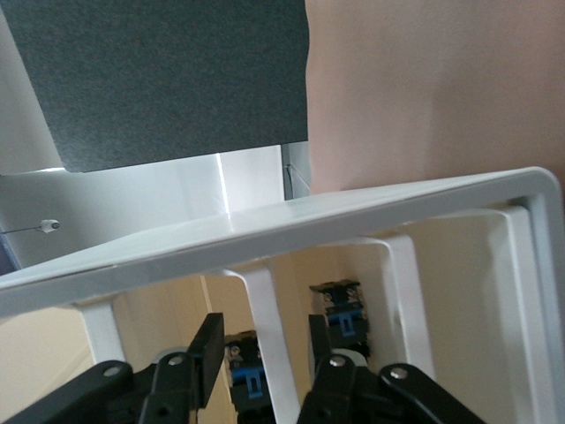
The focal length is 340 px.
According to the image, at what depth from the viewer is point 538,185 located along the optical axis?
0.165m

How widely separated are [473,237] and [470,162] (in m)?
0.063

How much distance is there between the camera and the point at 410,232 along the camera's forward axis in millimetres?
169

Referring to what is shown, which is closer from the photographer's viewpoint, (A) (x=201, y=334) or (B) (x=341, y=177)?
(A) (x=201, y=334)

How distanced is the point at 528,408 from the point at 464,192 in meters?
0.131

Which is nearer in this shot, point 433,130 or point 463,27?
point 463,27

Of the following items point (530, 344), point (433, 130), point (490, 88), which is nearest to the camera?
point (530, 344)

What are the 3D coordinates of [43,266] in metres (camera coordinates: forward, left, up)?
(0.190, 0.135, -0.028)

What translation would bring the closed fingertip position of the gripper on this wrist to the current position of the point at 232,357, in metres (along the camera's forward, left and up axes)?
(0.042, 0.021, -0.023)

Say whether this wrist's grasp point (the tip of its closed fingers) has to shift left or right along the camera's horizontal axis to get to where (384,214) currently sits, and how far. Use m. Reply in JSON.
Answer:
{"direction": "right", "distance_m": 0.054}

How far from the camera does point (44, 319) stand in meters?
0.194

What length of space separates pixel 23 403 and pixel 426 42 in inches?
13.31

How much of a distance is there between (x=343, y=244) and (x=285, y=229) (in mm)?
34

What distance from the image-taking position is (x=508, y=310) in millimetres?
187

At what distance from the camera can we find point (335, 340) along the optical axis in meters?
0.227

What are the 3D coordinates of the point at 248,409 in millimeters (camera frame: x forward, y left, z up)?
(200, 22, -114)

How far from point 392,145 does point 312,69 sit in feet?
0.798

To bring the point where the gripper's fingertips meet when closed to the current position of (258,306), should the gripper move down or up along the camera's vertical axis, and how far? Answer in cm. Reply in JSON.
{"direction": "up", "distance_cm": 2.3}

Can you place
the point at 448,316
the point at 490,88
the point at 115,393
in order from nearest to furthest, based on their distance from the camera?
the point at 115,393
the point at 490,88
the point at 448,316

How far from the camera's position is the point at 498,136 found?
208 millimetres

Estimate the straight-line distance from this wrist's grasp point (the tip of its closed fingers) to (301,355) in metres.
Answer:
0.094

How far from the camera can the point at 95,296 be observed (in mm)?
137

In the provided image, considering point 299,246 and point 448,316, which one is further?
point 448,316

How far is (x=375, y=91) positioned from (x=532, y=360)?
264mm

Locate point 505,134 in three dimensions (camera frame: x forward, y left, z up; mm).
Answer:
(202, -131, 48)

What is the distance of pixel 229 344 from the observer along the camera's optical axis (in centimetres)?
20.8

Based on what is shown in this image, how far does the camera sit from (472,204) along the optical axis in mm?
160
